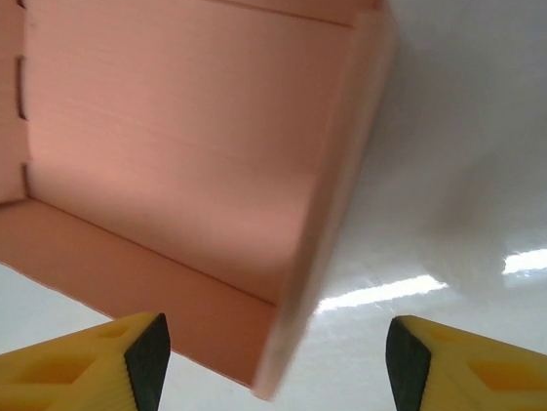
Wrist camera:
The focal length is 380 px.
Query: How far does the camera sit from the spot at pixel 410,243? Answer in a sentence.
Result: It's roughly 12.0cm from the lens.
Query: How far is the spot at pixel 466,385 from me, looking through this camera? Answer in a sentence.
Result: I'd say 6.1cm.
Query: Checking: how far is the spot at pixel 10,148 from the spot at pixel 47,305? Answer in a sentence.
Result: It's about 8.2cm.
Query: Which lies at the greater depth: the spot at pixel 237,12 or the spot at pixel 47,305? Answer in a sentence.
Result: The more distant is the spot at pixel 47,305.
